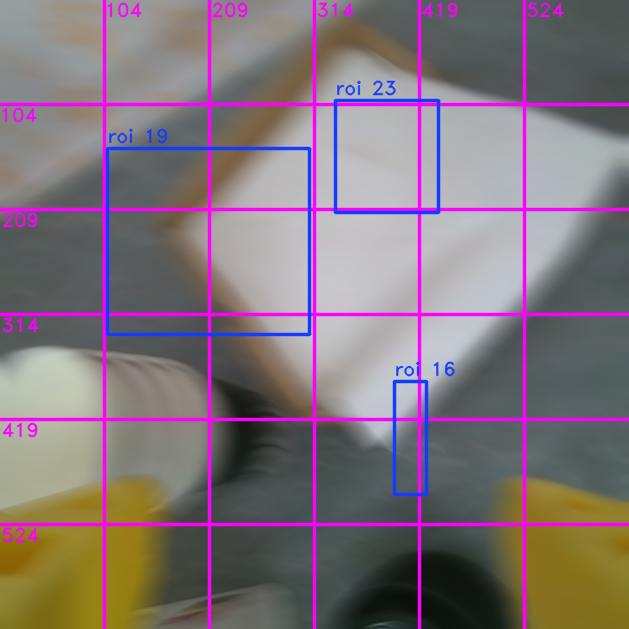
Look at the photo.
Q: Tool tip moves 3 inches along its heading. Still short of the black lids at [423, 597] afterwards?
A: Yep.
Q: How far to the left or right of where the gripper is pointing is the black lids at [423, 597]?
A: 1.8 inches to the right.
